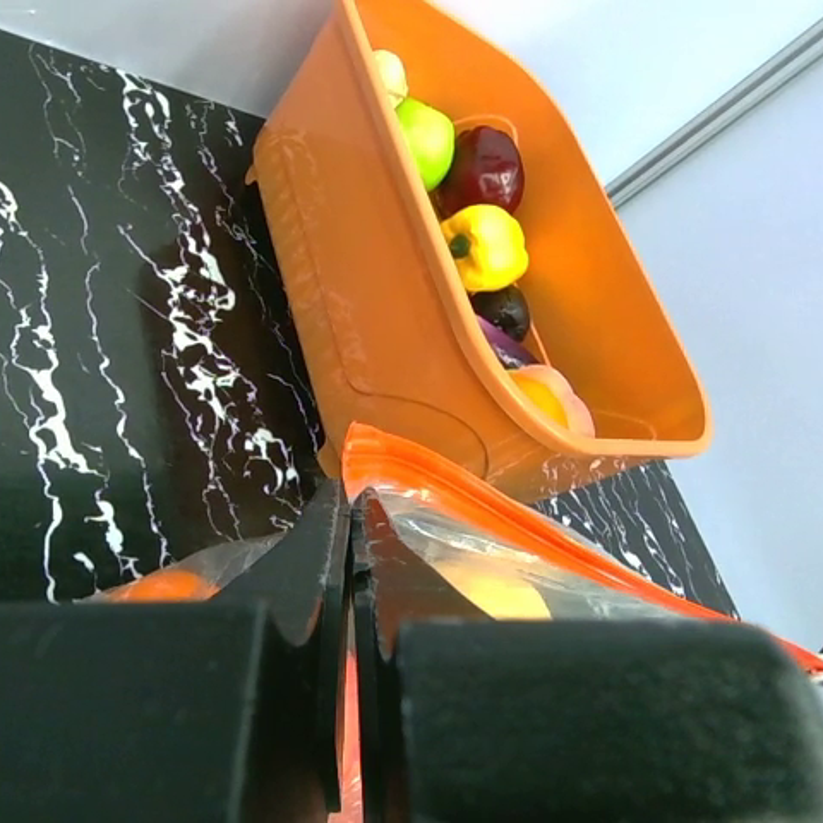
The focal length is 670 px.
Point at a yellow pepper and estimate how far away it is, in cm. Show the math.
Position in the image: (486, 239)
Endpoints: (472, 207), (505, 287)
Span in pixels = √((505 − 472)² + (287 − 207)²) = 87 px
Actual span ≈ 7.3 cm
Distance = focal length × actual span ÷ span in pixels = 670 × 7.3 ÷ 87 = 56.2 cm
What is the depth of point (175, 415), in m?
0.404
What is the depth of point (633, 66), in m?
0.691
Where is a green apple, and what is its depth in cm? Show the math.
Position in the image: (429, 129)
Endpoints: (417, 99), (444, 175)
Span in pixels = √((444 − 417)² + (175 − 99)²) = 81 px
Actual span ≈ 6.6 cm
Distance = focal length × actual span ÷ span in pixels = 670 × 6.6 ÷ 81 = 54.6 cm
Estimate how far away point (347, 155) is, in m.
0.421
